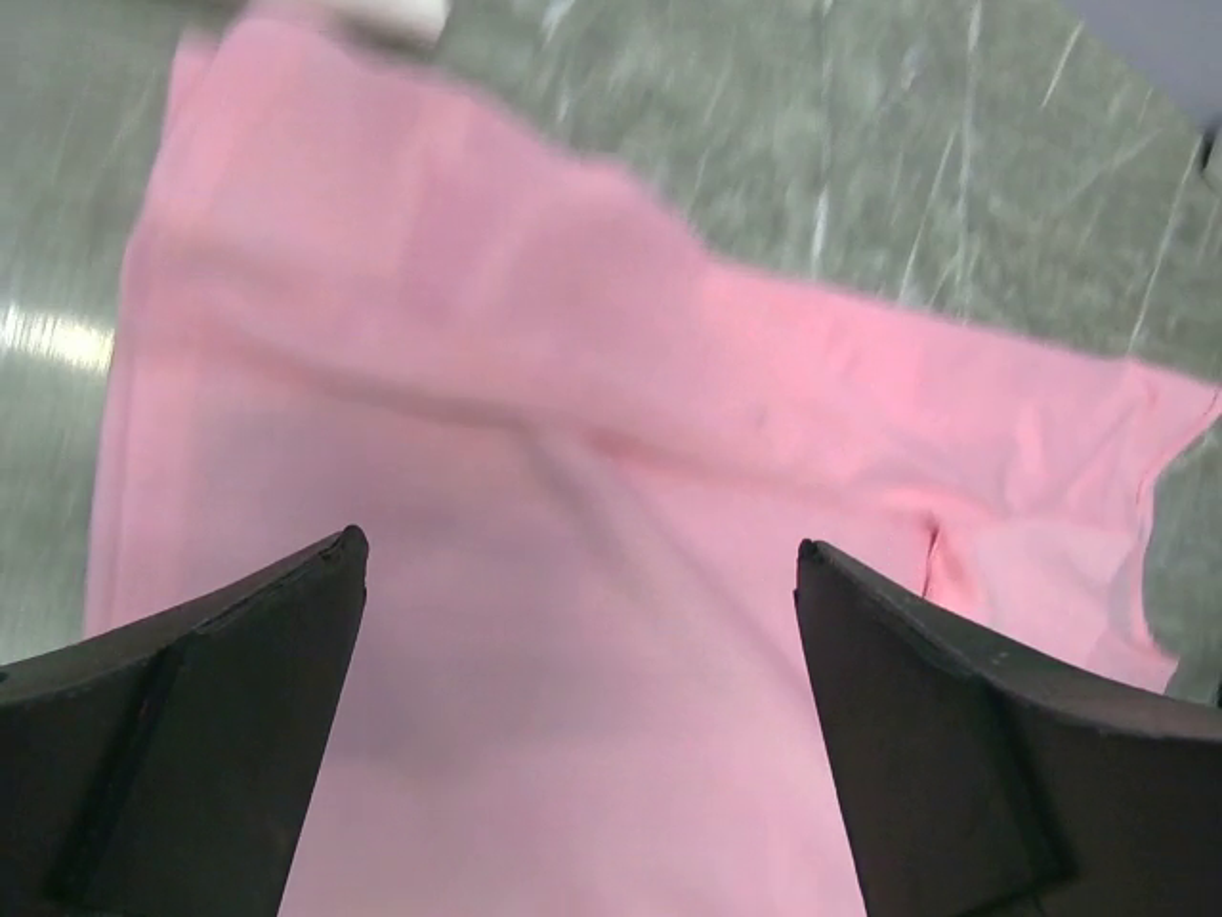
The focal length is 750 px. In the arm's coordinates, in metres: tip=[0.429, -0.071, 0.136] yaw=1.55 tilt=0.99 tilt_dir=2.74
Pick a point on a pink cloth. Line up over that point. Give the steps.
Pink cloth: pixel (430, 329)
Going straight down, the gripper lands at: (415, 516)
Error right in the picture ≈ 0.004 m
Error up in the picture ≈ 0.063 m
Picture right, in the arm's axes = (cos(yaw), sin(yaw)) = (cos(1.55), sin(1.55)) = (0.021, 1.000)
Picture up, in the arm's axes = (-sin(yaw), cos(yaw)) = (-1.000, 0.021)
Move = error right × picture right + error up × picture up = 0.004 × (0.021, 1.000) + 0.063 × (-1.000, 0.021) = (-0.063, 0.005) m
New position = tip + move = (0.429, -0.071) + (-0.063, 0.005) = (0.366, -0.066) m
Length of the move = √((-0.063)² + 0.005²) = 0.063 m
Lined up to begin with (within 0.02 m)? 0.063 ≥ 0.02, so no
